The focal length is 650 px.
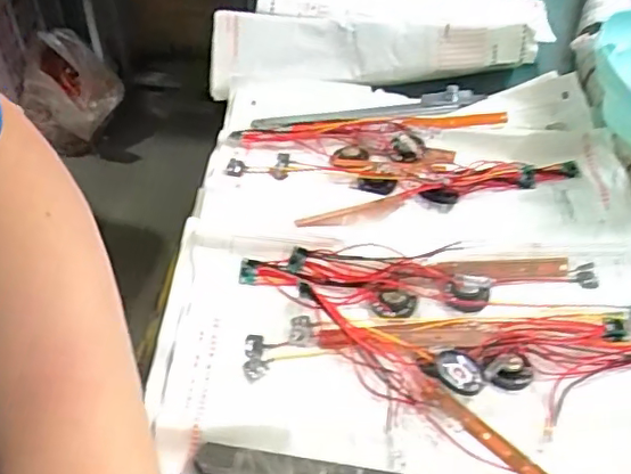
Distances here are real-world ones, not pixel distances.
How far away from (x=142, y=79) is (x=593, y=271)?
5.148 ft

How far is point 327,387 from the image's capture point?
35.8 centimetres

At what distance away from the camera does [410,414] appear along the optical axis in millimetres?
345

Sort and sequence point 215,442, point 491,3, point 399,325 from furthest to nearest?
point 491,3
point 399,325
point 215,442

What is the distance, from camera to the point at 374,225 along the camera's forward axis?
41.9 cm

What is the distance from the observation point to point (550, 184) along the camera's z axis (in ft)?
1.478

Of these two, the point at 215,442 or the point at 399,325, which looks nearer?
the point at 215,442

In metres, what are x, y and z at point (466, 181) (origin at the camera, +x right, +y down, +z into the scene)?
(0.103, -0.038, 0.447)

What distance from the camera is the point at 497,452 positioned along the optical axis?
0.329m

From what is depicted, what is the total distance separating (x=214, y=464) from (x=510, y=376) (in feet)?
0.538

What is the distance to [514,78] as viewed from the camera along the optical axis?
0.612 metres

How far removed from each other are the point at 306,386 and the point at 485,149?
0.739 ft

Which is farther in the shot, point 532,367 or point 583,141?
point 583,141

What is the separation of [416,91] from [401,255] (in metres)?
0.229

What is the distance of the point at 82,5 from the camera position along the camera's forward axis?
5.279 feet

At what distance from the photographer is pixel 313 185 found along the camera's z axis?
0.451 meters

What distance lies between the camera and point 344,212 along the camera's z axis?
16.81 inches

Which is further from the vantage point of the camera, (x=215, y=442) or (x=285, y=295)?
(x=285, y=295)

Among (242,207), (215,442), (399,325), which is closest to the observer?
(215,442)

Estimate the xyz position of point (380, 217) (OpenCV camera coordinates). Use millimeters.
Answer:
(43, -13, 424)

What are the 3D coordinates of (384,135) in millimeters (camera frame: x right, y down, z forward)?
(52, -77, 491)

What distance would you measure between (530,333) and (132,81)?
62.90 inches
